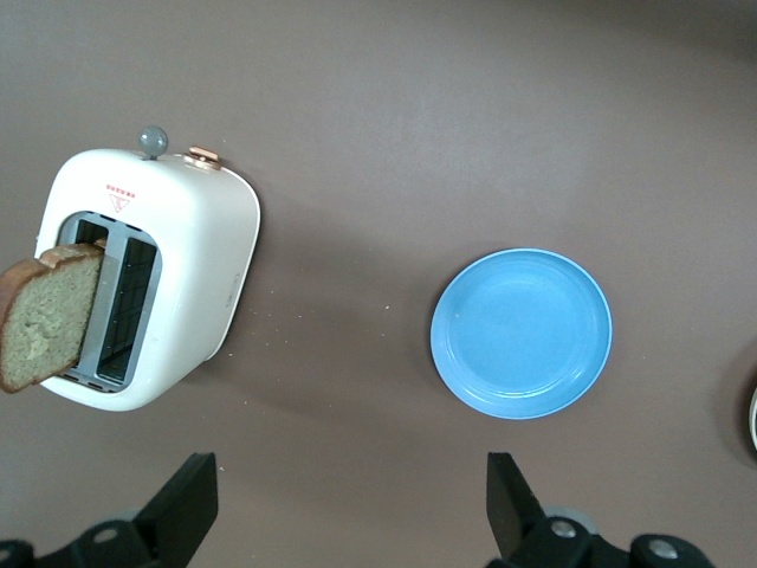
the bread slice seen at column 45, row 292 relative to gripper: left: 0.234 m, then up: 0.045 m, then forward: 0.169 m
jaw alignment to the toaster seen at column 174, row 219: left: 0.155 m, then up: 0.100 m
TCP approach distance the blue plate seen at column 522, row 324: 0.363 m
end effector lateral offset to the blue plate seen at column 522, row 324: right: 0.171 m
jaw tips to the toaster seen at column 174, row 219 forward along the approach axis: 0.207 m
